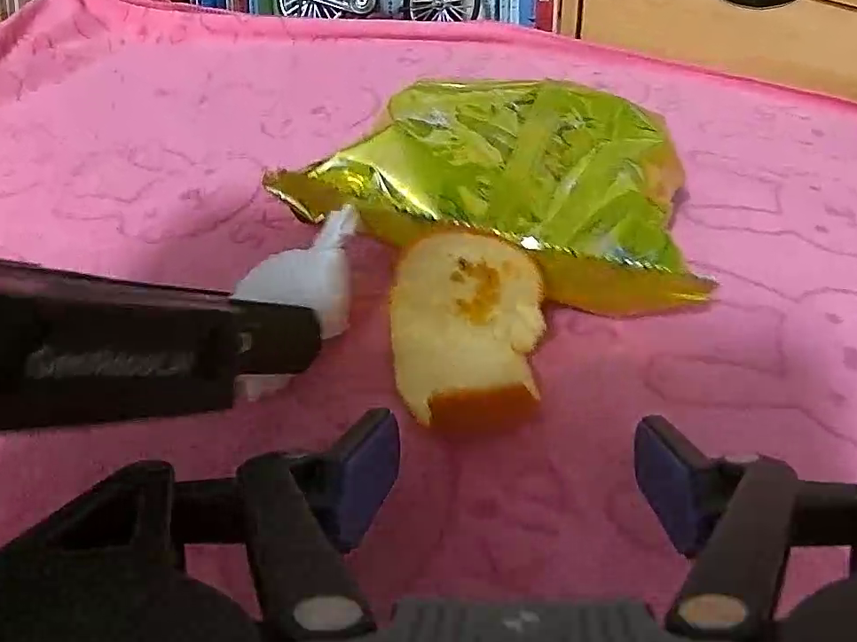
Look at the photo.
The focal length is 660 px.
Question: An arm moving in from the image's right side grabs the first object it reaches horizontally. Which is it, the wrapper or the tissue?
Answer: The wrapper.

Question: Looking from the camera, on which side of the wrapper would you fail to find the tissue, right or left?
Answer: Right.

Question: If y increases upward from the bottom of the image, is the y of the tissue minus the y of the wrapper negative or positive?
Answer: Negative.

